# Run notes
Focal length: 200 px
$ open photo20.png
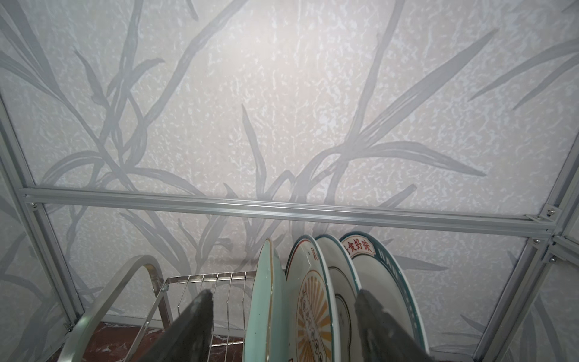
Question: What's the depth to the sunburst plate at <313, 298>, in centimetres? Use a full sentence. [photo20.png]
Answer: Seen from the camera, the sunburst plate at <313, 298> lies at a depth of 24.5 cm.

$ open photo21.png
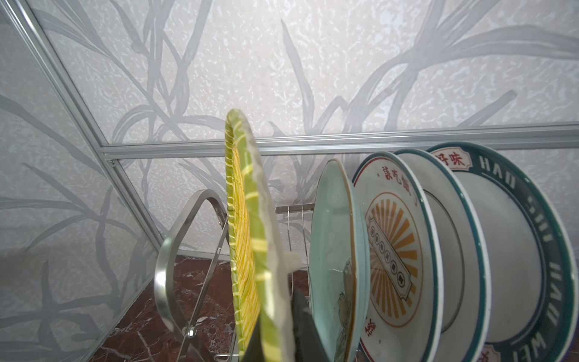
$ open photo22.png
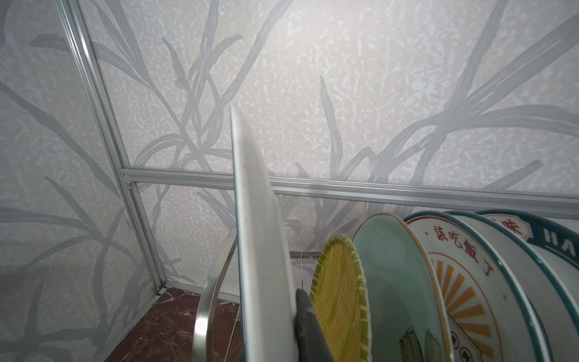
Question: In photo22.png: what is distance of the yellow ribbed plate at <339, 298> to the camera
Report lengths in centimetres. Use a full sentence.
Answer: The z-distance from the camera to the yellow ribbed plate at <339, 298> is 22.7 cm.

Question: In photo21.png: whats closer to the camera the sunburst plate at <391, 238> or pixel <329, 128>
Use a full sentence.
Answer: Of the sunburst plate at <391, 238> and pixel <329, 128>, the one in front from the camera's view is the sunburst plate at <391, 238>.

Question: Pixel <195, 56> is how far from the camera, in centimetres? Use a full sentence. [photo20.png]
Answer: Pixel <195, 56> appears at a camera distance of 40.1 cm.

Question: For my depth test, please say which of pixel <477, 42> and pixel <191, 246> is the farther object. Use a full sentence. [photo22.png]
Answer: Of the pair pixel <477, 42> and pixel <191, 246>, the one farther out is pixel <191, 246>.

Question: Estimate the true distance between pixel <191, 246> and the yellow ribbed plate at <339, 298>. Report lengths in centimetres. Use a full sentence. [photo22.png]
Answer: The straight-line distance between pixel <191, 246> and the yellow ribbed plate at <339, 298> is 56.7 cm.

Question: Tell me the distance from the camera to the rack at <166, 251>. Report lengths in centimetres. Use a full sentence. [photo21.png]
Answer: The depth of the rack at <166, 251> is 20.2 cm.

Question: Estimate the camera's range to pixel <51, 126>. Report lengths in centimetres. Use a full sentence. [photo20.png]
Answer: The camera is separated from pixel <51, 126> by 47.2 cm.

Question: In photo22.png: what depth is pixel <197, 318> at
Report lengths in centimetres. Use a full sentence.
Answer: Pixel <197, 318> sits 17.6 cm from the camera.

